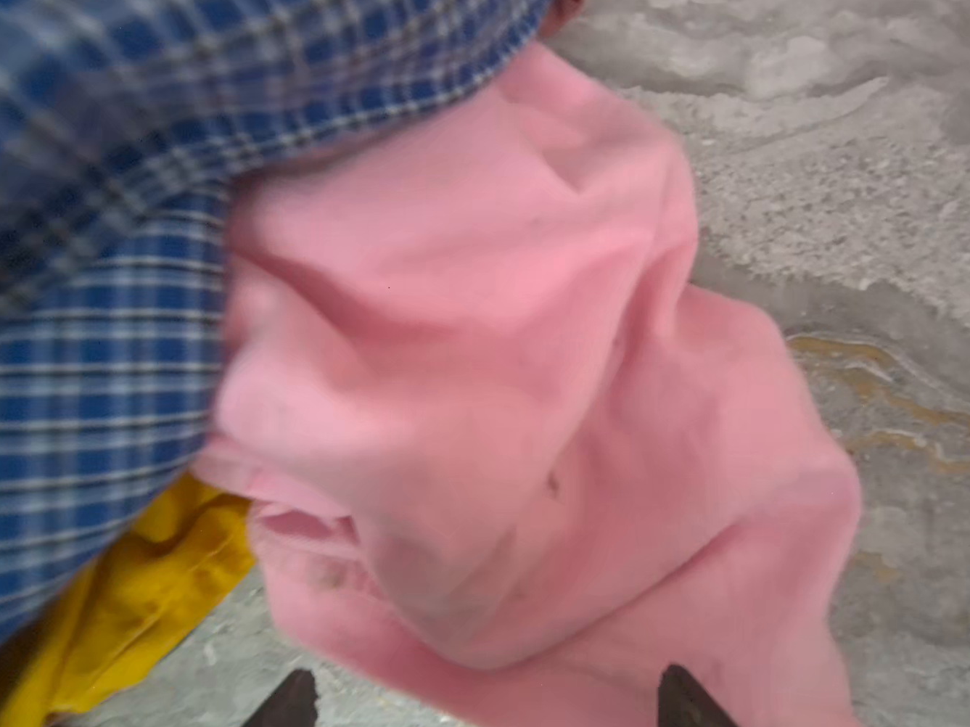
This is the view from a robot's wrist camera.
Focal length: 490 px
Compared with the jaws, the fabric @ (x=138, y=599) is further to the left in the image.
The fabric @ (x=138, y=599) is the target; the vertical direction the blue checked shirt @ (x=42, y=128) needs to travel in the image is down.
Against the blue checked shirt @ (x=42, y=128), in depth from the camera, the fabric @ (x=138, y=599) is farther.
Direction to move the gripper sideways, toward the blue checked shirt @ (x=42, y=128): left.
